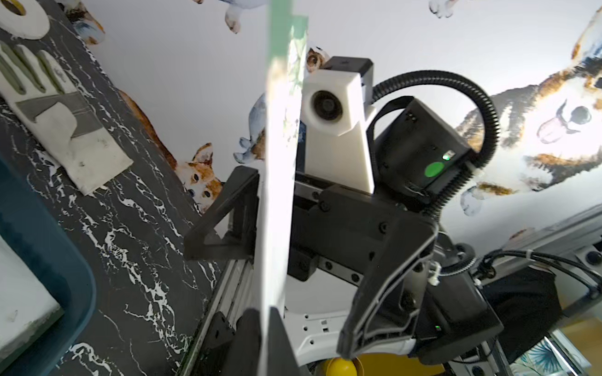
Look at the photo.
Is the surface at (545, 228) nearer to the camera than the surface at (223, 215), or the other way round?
The surface at (223, 215).

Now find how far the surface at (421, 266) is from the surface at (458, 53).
56.8 cm.

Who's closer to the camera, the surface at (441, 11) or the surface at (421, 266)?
The surface at (421, 266).

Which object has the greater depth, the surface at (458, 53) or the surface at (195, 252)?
The surface at (458, 53).

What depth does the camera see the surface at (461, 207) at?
71.7 cm.

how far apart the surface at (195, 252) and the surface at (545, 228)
76.7 cm.

